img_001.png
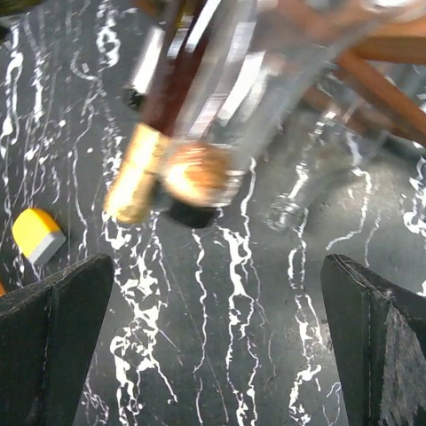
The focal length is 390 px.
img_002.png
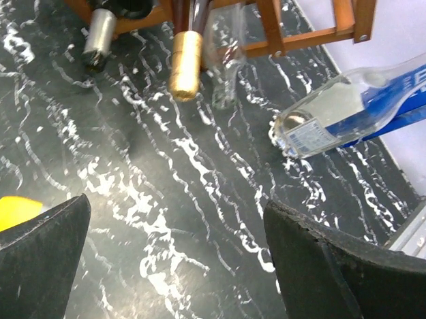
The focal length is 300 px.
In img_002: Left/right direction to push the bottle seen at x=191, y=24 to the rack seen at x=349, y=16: right.
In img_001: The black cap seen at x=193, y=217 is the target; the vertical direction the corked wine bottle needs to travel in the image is down.
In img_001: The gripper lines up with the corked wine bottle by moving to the left.
